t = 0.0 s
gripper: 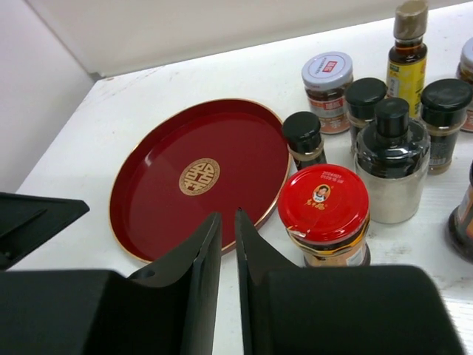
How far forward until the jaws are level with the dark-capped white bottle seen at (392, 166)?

Approx. 82mm.

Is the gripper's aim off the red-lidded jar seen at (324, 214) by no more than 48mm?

No.

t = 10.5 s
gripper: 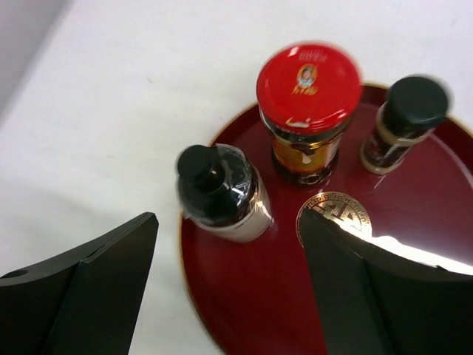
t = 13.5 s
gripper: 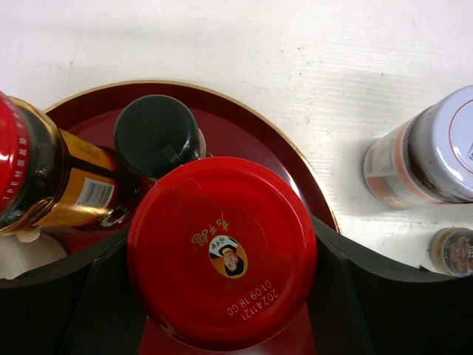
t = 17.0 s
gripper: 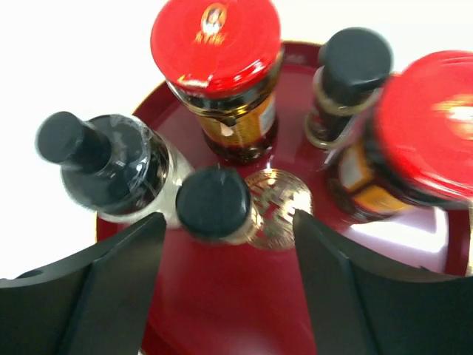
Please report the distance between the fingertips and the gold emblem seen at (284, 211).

Approx. 111mm.

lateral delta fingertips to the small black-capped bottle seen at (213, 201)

Left 8mm.

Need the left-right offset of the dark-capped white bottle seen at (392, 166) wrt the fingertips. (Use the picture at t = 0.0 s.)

Right 135mm.

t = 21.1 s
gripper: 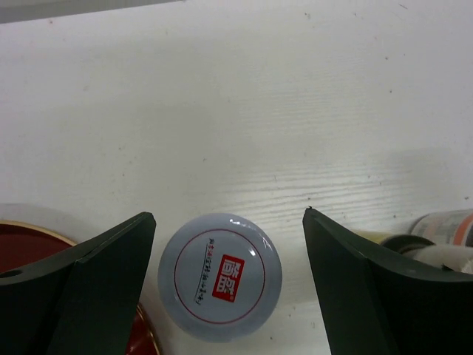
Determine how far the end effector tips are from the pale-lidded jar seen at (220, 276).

Approx. 29mm.

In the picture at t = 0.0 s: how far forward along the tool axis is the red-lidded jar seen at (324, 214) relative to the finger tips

Approx. 33mm.

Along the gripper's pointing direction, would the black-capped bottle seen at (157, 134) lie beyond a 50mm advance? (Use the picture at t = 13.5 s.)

No.

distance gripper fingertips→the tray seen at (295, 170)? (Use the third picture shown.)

Approx. 97mm.

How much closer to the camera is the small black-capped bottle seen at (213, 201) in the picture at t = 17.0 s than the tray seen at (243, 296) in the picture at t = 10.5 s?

128mm.

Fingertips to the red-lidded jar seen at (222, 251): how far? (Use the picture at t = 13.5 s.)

Approx. 53mm.

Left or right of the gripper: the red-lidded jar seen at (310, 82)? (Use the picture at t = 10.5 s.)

Right.

